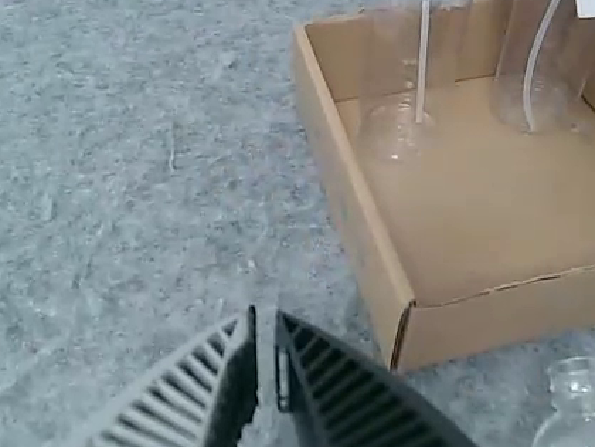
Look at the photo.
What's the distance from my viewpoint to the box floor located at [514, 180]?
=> 12.0 in
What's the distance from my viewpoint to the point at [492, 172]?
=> 12.2 in
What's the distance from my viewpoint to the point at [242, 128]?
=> 13.3 in
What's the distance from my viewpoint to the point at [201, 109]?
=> 13.7 in
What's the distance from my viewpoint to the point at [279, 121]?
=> 13.4 in
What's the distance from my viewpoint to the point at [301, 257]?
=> 11.2 in
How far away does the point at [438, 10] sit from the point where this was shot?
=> 10.0 in
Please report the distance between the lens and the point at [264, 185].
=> 12.3 in
